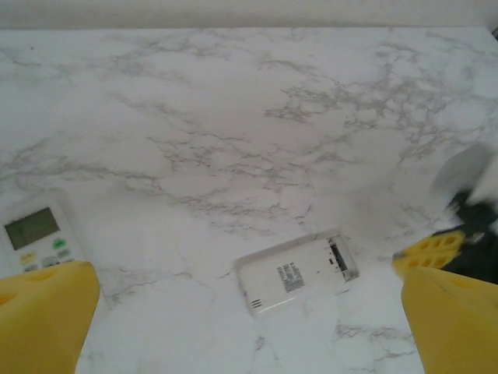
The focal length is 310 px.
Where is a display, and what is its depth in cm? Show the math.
Location: (33, 232)
Edges: (26, 215), (37, 240)
Span in pixels = sqrt((37 - 26)^2 + (240 - 215)^2) = 27 px
True span: about 2.6 cm
Distance from the camera = focal length * true span / span in pixels = 310 * 2.6 / 27 = 29.9 cm
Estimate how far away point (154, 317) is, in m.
0.28
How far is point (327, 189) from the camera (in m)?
0.38
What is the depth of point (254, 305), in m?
0.29
